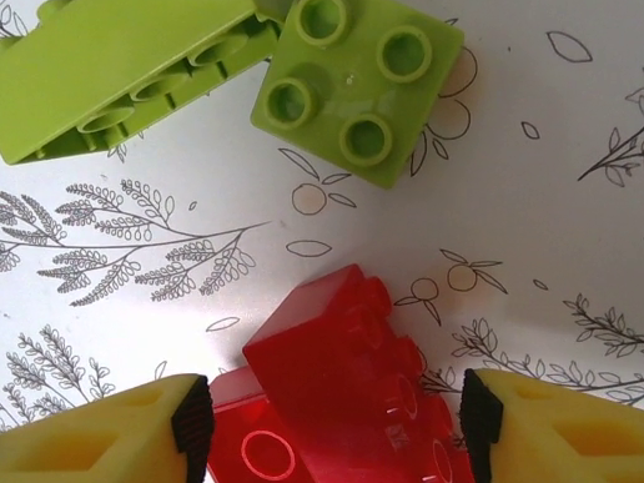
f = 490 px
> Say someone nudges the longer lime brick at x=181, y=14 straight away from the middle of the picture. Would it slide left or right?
left
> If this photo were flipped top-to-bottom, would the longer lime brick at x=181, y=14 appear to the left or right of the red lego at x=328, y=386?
left
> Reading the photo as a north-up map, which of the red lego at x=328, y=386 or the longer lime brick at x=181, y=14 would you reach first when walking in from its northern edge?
the longer lime brick
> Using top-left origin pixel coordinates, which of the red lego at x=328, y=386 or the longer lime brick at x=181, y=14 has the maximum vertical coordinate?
the red lego
